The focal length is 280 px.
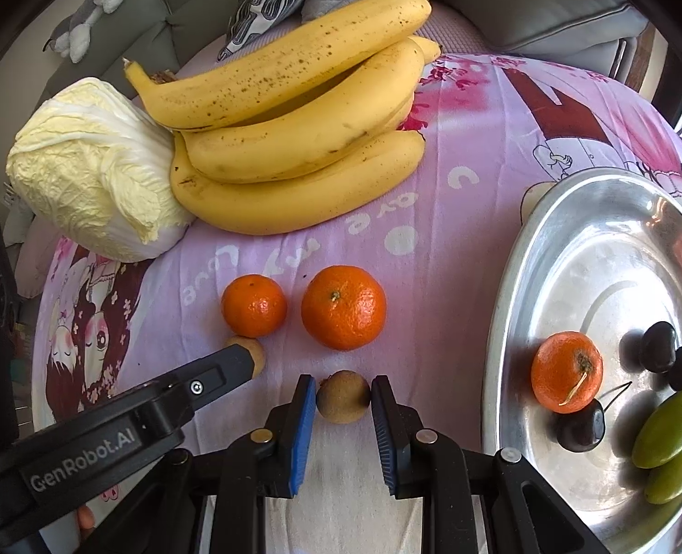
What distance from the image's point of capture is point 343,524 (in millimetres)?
116

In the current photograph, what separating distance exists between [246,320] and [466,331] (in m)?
0.123

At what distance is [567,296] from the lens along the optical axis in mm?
127

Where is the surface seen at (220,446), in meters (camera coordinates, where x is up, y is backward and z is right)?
(-0.114, -0.155, -0.084)

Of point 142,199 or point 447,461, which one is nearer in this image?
point 447,461

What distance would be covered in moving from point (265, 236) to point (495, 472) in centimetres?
19.6

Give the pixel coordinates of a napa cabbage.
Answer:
(93, 169)

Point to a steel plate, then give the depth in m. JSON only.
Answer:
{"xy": [509, 307], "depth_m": 0.106}

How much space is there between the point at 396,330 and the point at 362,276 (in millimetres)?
38

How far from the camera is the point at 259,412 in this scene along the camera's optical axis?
157 millimetres

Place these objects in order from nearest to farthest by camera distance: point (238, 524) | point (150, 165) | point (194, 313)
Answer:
point (238, 524), point (150, 165), point (194, 313)

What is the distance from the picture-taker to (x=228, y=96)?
0.128m

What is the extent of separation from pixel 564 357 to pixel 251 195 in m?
0.202

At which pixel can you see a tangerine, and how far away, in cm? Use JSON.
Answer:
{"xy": [566, 372], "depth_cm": 9.1}

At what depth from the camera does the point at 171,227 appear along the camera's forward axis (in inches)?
8.07

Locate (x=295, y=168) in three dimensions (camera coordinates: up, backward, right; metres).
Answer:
(0.065, -0.156, -0.027)

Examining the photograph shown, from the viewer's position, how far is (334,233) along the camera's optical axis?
188 mm

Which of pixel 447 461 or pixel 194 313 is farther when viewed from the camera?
pixel 194 313

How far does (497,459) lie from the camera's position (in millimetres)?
60

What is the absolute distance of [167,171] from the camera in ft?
0.570
